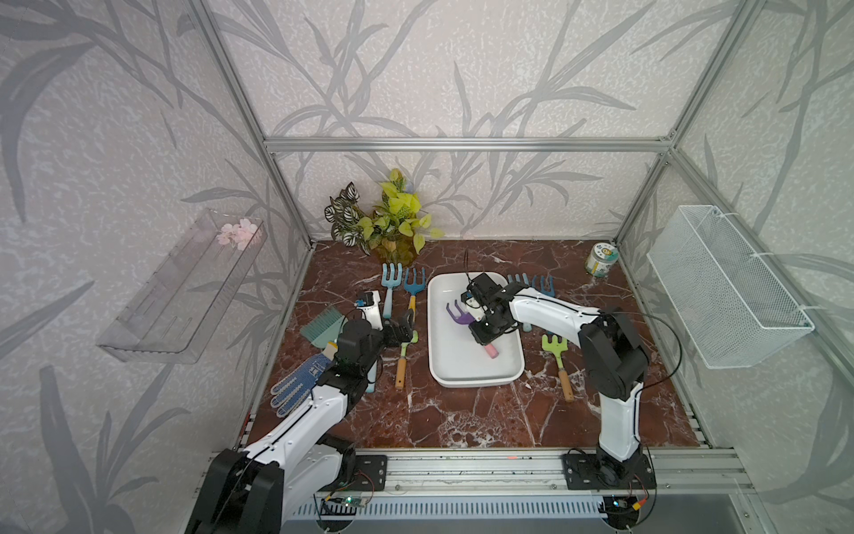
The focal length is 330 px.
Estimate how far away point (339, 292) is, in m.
1.087
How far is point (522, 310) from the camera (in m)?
0.658
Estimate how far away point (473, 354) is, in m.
0.935
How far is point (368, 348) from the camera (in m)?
0.666
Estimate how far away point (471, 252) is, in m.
1.192
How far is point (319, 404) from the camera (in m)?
0.554
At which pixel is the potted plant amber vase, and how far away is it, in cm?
(392, 228), 102.2 cm
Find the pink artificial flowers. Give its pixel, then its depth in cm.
(240, 235), 78.1 cm
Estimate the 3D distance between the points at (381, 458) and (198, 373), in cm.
46.3
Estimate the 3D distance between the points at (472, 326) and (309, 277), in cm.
62.0
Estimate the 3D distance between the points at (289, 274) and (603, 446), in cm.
106.5
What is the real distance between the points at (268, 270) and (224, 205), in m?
0.259
